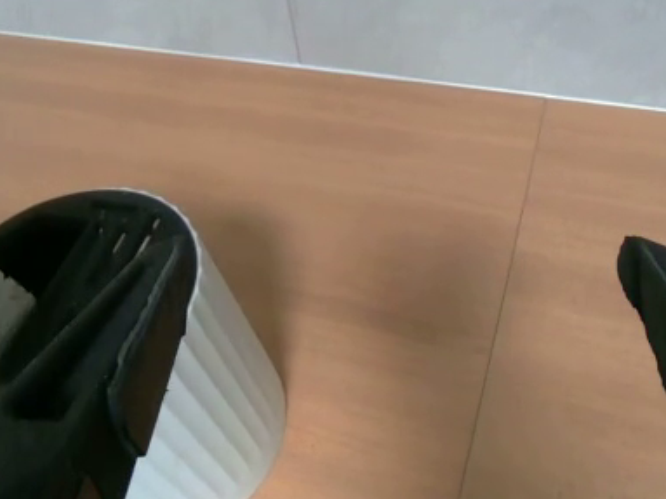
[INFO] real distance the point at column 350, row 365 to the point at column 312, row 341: 1.7 inches
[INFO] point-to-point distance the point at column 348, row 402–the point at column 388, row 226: 7.6 inches
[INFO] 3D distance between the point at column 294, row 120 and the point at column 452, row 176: 8.5 inches
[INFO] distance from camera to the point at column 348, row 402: 18.3 inches
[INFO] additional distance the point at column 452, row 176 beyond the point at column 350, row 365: 5.0 inches
